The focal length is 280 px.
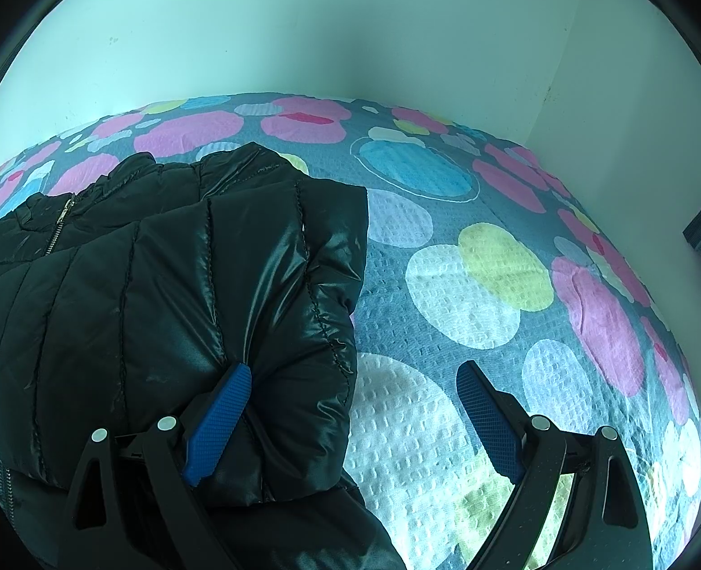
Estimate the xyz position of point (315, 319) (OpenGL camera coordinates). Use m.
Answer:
(-0.014, -0.014, -0.112)

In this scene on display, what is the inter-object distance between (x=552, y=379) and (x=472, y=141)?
504mm

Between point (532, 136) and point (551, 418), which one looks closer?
point (551, 418)

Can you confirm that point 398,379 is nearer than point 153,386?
No

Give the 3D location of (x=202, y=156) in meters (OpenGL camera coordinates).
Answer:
(-0.153, 0.133, -0.234)

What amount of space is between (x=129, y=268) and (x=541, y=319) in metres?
0.258

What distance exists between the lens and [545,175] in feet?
1.680

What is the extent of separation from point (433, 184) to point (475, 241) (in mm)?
92

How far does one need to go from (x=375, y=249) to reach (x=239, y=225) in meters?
0.091

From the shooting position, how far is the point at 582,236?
0.324 metres

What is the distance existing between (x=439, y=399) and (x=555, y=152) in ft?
2.630

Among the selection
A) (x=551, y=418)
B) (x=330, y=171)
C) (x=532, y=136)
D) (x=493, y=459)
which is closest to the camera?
(x=493, y=459)

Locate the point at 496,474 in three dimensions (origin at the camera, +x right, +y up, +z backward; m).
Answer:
(0.069, -0.090, -0.095)

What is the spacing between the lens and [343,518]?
7.5 centimetres

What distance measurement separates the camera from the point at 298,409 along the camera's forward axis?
0.093 meters

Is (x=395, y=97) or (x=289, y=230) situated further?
(x=395, y=97)

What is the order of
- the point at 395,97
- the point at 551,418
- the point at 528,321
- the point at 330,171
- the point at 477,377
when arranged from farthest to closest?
the point at 395,97 > the point at 330,171 > the point at 528,321 > the point at 551,418 > the point at 477,377

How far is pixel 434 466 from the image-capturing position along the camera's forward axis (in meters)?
0.098

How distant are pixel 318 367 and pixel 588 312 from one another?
253 millimetres

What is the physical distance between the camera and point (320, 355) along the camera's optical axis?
10.6 centimetres

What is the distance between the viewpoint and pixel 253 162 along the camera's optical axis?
0.174 meters

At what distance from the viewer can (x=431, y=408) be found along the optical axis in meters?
0.116

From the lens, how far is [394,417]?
111mm
